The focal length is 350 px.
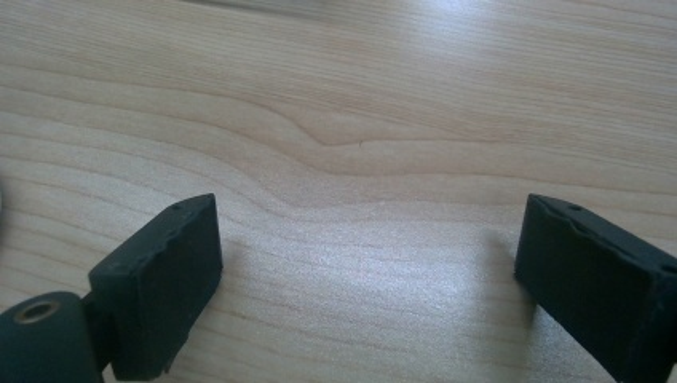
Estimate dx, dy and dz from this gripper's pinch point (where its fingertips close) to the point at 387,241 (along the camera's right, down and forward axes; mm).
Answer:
(6, 9, -6)

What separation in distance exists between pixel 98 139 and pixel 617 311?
0.155 meters

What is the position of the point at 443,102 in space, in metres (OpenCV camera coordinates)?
(0.040, -0.033, 0.131)

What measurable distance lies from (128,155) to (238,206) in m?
0.046

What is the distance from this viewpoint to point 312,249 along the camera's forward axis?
0.105 meters

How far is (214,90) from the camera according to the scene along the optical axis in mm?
134

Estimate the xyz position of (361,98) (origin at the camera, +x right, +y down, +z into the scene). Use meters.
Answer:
(0.009, -0.035, 0.132)

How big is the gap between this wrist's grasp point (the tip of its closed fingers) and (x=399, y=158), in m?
0.023

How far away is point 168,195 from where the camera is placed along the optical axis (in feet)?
0.372

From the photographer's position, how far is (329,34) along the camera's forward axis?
5.83 inches

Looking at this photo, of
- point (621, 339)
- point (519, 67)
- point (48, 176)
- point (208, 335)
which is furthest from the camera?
point (519, 67)

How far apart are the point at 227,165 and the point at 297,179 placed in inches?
0.98

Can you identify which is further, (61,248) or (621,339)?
(61,248)

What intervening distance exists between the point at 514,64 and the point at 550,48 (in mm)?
19

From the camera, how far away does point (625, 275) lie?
0.201ft

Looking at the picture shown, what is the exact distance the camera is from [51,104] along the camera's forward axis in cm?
13.1

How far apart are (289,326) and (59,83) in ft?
0.433

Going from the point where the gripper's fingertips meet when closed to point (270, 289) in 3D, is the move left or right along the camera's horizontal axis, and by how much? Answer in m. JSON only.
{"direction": "left", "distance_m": 0.028}

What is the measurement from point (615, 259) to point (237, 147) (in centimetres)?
10.8

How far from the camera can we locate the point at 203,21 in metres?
0.152

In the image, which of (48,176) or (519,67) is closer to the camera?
(48,176)

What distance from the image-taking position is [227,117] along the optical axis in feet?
0.419

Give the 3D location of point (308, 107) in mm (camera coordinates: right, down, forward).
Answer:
(-11, -31, 130)

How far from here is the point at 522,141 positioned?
12.3 cm

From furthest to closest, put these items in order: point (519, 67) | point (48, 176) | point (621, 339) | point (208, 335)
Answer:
point (519, 67) > point (48, 176) > point (208, 335) > point (621, 339)

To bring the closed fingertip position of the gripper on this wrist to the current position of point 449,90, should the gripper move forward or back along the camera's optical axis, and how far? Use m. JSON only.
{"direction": "forward", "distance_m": 0.021}
